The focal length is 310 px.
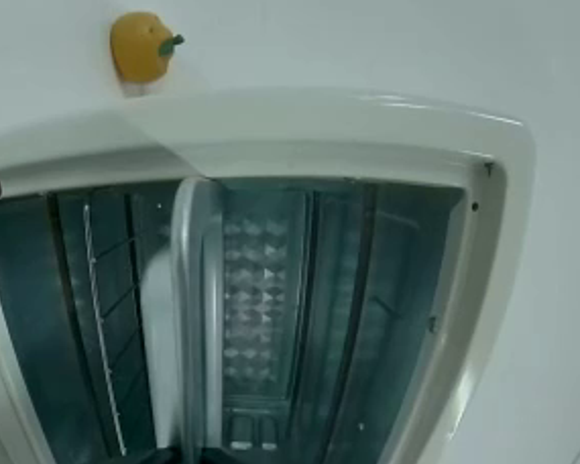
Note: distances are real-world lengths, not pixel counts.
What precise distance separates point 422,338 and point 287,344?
27.5cm

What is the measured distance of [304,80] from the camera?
0.488 m

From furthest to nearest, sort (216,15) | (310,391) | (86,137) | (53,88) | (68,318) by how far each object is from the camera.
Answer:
(216,15)
(310,391)
(53,88)
(68,318)
(86,137)

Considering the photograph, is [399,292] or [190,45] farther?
[190,45]

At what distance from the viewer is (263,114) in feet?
0.319

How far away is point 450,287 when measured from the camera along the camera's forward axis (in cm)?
12.6

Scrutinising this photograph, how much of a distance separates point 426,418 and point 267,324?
0.269 m

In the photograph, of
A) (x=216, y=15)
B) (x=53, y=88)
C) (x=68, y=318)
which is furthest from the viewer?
(x=216, y=15)

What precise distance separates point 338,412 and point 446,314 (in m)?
0.123

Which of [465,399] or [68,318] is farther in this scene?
[68,318]

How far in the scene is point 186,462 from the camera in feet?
0.254

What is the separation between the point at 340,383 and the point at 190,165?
0.172 metres

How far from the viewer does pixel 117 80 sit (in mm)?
359

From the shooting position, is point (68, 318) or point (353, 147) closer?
point (353, 147)

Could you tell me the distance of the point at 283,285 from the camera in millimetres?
374

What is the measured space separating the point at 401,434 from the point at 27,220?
0.238m

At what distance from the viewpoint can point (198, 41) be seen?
45.3 centimetres

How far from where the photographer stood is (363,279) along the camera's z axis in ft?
0.605

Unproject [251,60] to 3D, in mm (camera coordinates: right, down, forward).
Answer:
(-46, -269, 471)

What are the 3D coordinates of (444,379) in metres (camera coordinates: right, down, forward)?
(0.071, 0.060, 0.127)

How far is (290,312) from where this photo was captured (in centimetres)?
38.1

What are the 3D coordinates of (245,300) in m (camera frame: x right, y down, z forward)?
(-0.053, 0.083, 0.372)
